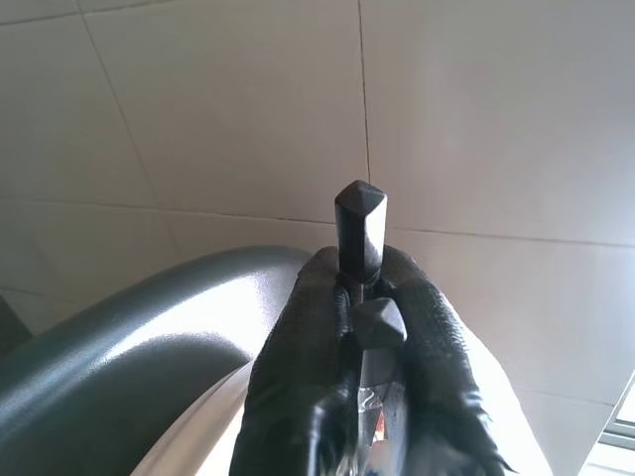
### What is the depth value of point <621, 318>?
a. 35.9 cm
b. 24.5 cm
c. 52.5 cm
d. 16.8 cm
a

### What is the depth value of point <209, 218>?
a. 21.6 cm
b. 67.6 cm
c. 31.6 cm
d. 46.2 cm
d

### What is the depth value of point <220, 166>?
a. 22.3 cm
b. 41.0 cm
b

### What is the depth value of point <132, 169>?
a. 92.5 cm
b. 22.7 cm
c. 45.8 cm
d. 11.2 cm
c

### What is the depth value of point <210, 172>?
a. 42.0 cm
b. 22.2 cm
a

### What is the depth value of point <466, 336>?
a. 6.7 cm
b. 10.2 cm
a

